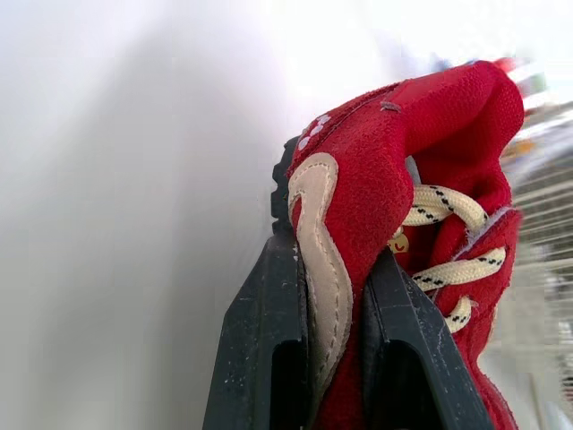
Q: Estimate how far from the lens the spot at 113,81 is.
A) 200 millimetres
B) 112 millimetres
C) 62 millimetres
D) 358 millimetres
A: B
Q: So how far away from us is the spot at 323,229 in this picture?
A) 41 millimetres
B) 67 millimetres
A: B
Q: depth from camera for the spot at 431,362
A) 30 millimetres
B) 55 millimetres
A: B
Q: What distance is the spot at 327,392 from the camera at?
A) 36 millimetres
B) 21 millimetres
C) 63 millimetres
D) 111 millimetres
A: C
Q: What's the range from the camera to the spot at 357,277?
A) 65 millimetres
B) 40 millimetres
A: A
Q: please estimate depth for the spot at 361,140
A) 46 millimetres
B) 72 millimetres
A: B
